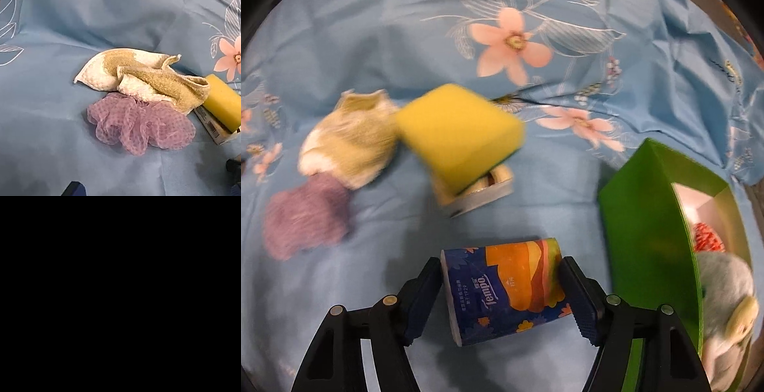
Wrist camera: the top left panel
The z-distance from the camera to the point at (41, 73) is 28 cm.
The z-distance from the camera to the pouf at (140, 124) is 20 cm.
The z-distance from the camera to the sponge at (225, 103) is 27 cm.
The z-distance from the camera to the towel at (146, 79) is 26 cm.
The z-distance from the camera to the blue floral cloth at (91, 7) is 32 cm.
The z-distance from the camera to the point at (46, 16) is 33 cm.
